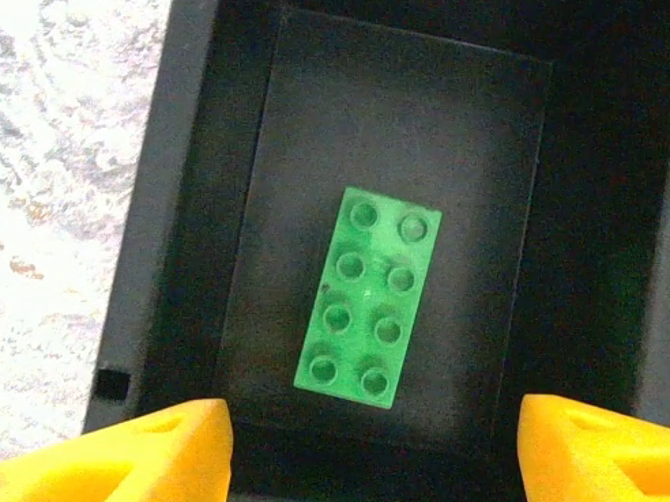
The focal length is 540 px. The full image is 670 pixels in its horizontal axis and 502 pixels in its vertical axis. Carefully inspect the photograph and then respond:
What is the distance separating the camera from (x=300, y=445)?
174 mm

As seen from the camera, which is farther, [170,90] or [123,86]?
[123,86]

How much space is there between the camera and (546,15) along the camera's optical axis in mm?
158

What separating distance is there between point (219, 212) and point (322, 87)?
0.062 meters

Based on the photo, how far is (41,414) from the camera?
0.612 feet

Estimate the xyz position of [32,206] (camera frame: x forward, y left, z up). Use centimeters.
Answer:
(18.5, 10.2, 1.5)

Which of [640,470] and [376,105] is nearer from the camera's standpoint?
[640,470]

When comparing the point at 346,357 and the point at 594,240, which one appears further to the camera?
the point at 346,357

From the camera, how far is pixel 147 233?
113mm

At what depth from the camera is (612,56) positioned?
0.147m

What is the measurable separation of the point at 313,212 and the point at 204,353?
0.057 m

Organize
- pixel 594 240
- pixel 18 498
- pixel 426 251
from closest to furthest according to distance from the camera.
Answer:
pixel 18 498 < pixel 594 240 < pixel 426 251

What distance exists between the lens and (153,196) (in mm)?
113

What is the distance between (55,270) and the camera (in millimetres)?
185

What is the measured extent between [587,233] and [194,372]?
11.8cm

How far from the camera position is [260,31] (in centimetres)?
15.8

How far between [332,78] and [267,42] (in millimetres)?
26

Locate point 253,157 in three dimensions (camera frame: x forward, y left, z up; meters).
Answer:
(0.182, 0.027, 0.032)

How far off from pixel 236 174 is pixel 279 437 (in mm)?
86

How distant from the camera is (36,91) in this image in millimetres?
184

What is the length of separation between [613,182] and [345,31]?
0.103 meters

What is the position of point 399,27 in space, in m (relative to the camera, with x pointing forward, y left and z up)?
(0.184, -0.023, 0.079)

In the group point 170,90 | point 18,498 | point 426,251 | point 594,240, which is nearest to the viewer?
point 18,498
